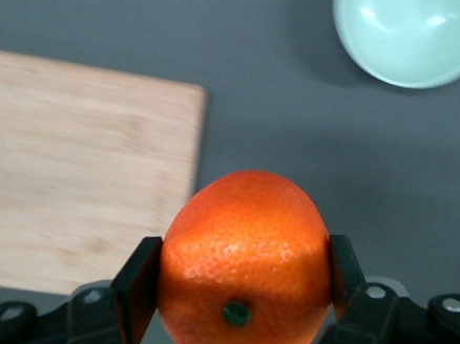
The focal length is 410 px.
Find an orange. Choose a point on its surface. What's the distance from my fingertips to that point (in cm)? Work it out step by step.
Where the fingertips would meet: at (246, 271), depth ≈ 16.4 cm
Orange: at (243, 260), depth ≈ 12.7 cm
Ahead = object depth − fingertip depth = 12.7 − 16.4 = -3.7 cm
Right of the fingertips ≈ 0.1 cm
Down from the fingertips ≈ -1.7 cm
Distance = √(ahead² + right² + down²) = √((-3.7)² + 0.1² + (-1.7)²) = 4.1 cm
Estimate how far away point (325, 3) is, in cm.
36.6
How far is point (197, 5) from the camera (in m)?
0.362
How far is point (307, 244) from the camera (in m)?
0.136
